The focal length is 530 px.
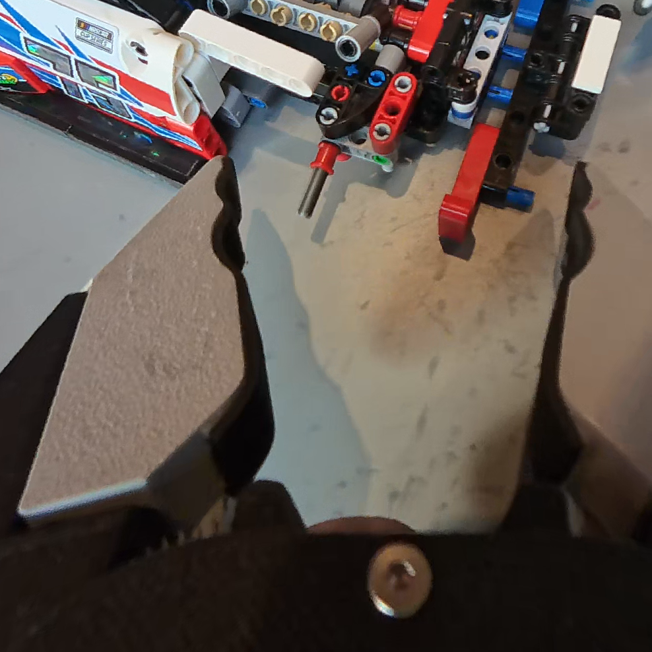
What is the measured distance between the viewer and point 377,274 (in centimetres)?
16.1

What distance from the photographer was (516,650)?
51mm

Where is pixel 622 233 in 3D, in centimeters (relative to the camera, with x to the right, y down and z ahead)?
(5.6, -1.7, 9.2)

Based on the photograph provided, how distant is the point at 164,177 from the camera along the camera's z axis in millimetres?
175

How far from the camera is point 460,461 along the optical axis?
0.496ft

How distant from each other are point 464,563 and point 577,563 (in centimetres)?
1.1

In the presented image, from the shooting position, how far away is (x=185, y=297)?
92 millimetres

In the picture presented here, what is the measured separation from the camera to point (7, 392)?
82 mm

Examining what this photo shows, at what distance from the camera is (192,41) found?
0.437 ft

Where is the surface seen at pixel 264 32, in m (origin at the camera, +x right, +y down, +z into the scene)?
(-0.019, -0.089, 0.150)

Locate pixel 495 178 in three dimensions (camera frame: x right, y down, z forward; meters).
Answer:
(0.050, -0.044, 0.146)

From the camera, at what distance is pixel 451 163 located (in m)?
0.160

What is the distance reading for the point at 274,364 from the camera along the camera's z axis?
165 mm
